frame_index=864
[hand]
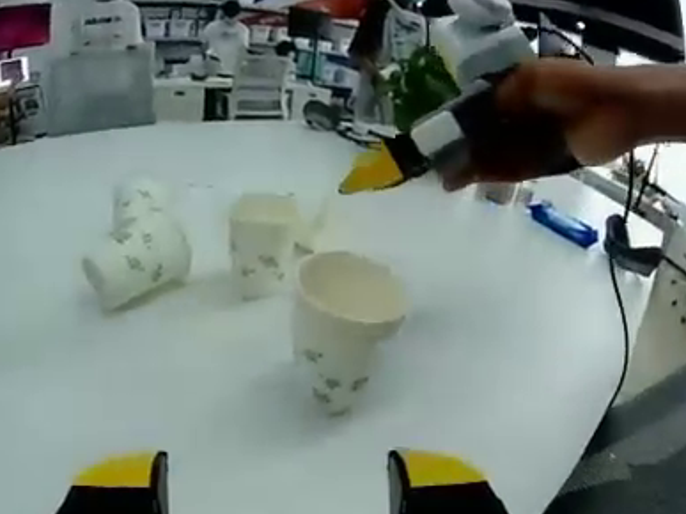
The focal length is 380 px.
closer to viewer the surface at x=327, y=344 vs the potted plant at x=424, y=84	surface at x=327, y=344
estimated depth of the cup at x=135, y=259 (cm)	28.2
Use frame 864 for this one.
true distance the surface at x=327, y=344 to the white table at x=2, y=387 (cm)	25.4
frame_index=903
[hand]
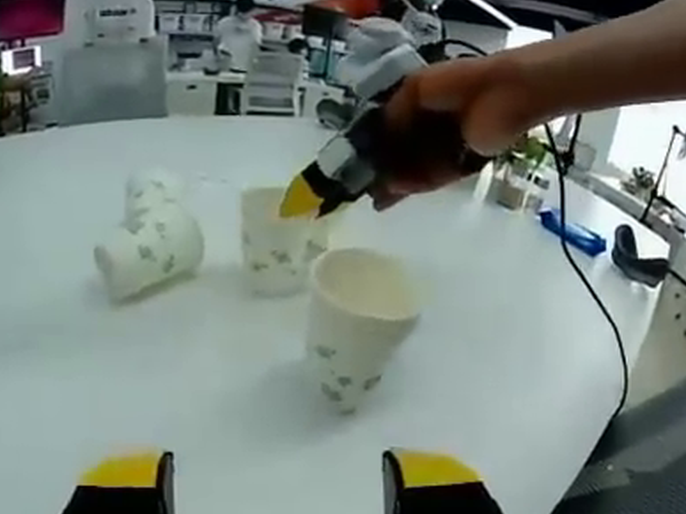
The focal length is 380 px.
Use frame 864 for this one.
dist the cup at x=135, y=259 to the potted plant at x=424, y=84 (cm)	74.1
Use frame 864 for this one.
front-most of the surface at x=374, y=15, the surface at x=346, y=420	surface at x=346, y=420
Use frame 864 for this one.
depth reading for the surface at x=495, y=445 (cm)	25.0
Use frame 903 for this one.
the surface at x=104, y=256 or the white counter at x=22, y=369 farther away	surface at x=104, y=256
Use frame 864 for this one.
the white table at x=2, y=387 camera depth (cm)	18.5
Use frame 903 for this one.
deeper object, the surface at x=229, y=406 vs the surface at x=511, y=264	surface at x=511, y=264
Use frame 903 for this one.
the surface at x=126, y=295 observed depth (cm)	28.8
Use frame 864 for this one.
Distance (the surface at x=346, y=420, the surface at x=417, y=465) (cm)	17.5
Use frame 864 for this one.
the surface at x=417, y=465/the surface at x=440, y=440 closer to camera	surface at x=417, y=465
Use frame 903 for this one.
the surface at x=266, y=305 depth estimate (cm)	33.9
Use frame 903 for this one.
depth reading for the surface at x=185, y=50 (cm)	319.5
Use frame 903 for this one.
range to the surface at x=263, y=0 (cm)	341.4
